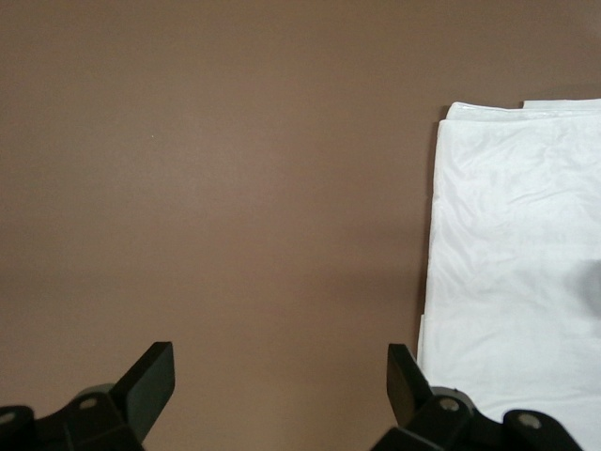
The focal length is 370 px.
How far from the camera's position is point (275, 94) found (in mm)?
560

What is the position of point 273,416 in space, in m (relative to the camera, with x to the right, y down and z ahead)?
(-0.050, 0.313, 0.606)

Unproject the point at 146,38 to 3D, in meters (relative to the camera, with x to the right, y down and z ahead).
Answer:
(-0.241, -0.294, 0.556)

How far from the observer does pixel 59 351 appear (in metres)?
0.602

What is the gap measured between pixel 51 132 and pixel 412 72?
1.879 feet

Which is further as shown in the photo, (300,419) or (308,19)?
(300,419)

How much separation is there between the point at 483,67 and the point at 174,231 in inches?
21.39

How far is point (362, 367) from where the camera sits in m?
0.596

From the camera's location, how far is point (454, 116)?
1.804ft

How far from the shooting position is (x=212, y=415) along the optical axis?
23.91 inches

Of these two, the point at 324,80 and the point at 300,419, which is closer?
the point at 324,80

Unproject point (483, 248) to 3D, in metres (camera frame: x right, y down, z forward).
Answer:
(0.280, 0.030, 0.565)

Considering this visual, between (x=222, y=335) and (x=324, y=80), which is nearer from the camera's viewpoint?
(x=324, y=80)

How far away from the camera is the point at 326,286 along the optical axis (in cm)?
58.4

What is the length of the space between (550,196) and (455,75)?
0.237 meters

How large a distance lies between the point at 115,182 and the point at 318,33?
393 mm

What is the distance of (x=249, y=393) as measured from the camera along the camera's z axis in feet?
1.978

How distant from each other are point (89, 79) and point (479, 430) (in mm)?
667

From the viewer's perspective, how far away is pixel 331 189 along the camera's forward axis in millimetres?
570

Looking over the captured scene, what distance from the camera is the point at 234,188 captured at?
0.573 metres

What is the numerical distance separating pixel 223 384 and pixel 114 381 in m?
0.186
